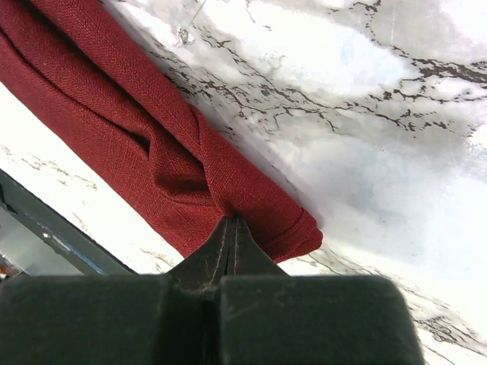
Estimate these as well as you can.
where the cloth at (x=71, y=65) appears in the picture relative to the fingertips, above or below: above
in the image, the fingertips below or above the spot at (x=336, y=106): below
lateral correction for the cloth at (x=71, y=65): left
